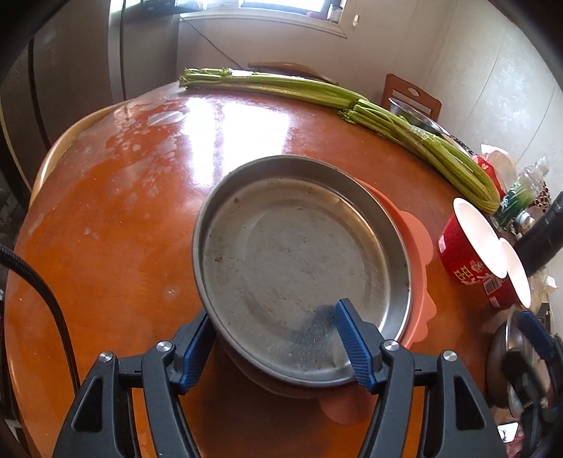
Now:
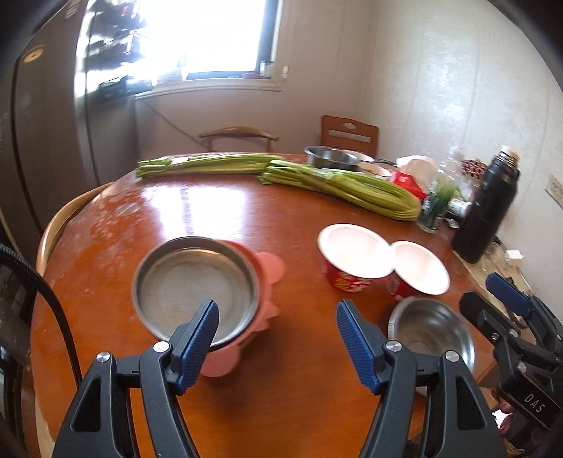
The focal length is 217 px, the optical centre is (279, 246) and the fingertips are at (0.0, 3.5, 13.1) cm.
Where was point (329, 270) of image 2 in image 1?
[454, 253]
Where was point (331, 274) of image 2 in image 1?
[460, 259]
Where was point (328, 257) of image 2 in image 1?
[468, 239]
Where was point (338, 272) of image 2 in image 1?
[471, 260]
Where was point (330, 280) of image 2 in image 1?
[451, 265]
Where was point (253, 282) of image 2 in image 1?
[402, 258]
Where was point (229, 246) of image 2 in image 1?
[371, 195]
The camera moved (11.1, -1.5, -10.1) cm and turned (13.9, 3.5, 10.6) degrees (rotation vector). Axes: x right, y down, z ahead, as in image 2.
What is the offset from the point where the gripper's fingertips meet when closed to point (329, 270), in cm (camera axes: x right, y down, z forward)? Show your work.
Match in image 1: (454, 253)
Lens distortion: too large to triangulate
Estimated depth: about 28.8 cm
Right of the camera = (x - centre x) * depth / focal length = (329 - 279) * 28.8 / 217 = 6.6 cm
Down from the camera = (y - centre y) * depth / focal length = (270 - 246) * 28.8 / 217 = 3.2 cm
Offset = (right, down, depth) - fingertips = (6.6, 3.2, 28.8) - (0.0, 3.5, 13.1) = (6.6, -0.3, 15.7) cm
Between the fingers? no
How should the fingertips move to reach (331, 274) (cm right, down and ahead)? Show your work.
Match in image 1: (460, 259)
Lens distortion: too large to triangulate
Estimated depth: about 28.1 cm
Right of the camera: about 7.0 cm
Down from the camera: about 3.8 cm
Offset = (right, down, depth) - fingertips = (7.0, 3.8, 28.1) - (0.0, 3.5, 13.1) = (7.0, 0.3, 15.0) cm
Between the fingers? no
